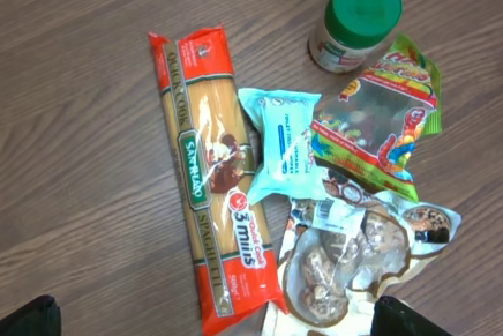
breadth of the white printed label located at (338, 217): 1.8 in
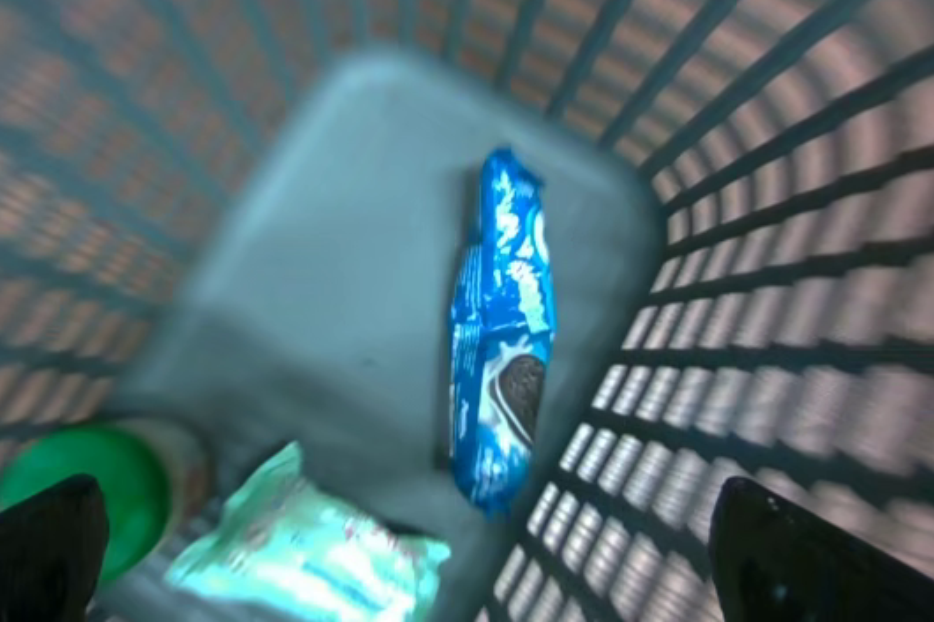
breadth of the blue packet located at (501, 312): 2.1 in
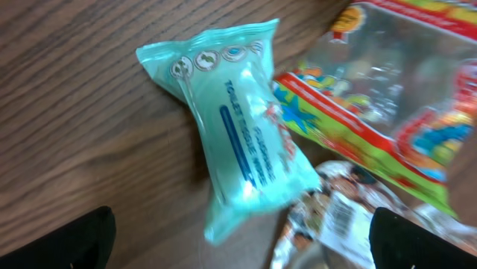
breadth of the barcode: 0.5 in
